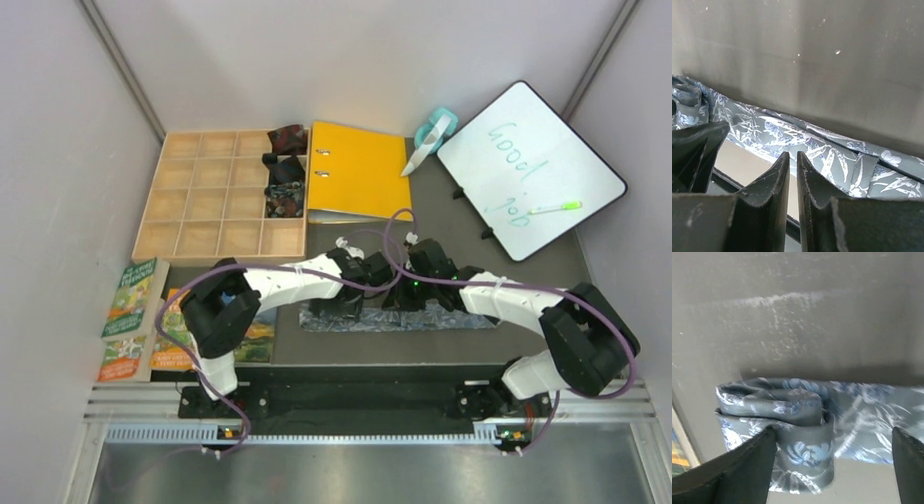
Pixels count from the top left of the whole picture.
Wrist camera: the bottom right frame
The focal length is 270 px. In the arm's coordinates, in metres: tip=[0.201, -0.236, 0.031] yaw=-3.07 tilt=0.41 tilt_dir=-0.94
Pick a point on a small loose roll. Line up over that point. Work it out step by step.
Small loose roll: at (779, 406)
Spot straight below the gripper: (832, 433)
Offset right in the picture ≈ -0.025 m
Offset up in the picture ≈ 0.020 m
Picture right, in the arm's axes = (cos(yaw), sin(yaw)) = (cos(-3.07), sin(-3.07)) = (-0.997, -0.072)
Picture up, in the arm's axes = (-sin(yaw), cos(yaw)) = (0.072, -0.997)
Move = offset right * picture right + offset up * picture up = -0.025 * (-0.997, -0.072) + 0.020 * (0.072, -0.997) = (0.026, -0.018) m
Target = tip + move = (0.201, -0.236) + (0.026, -0.018) = (0.227, -0.254) m
Length of the move = sqrt(0.026^2 + (-0.018)^2) = 0.032 m
Lined up before the move (within 0.02 m)? 0.032 >= 0.02, so no
